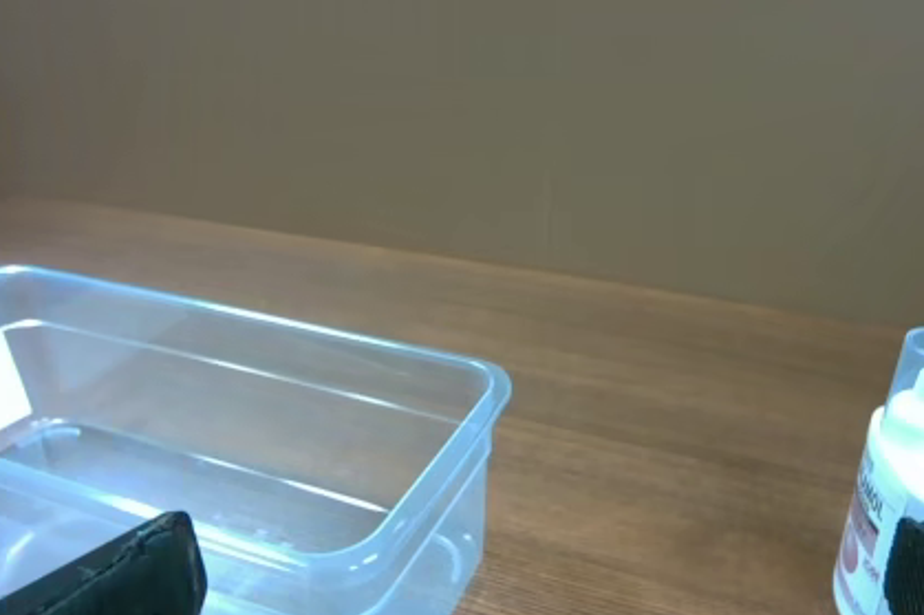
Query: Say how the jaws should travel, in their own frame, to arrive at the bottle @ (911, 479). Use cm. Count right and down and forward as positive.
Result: 12.9, 10.4, 14.1
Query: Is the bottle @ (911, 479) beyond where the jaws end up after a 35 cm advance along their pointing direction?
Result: no
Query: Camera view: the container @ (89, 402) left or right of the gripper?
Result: left
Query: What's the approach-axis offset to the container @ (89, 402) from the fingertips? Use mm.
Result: 269
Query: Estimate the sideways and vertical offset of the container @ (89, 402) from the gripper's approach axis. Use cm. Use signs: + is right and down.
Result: -27.5, 15.7
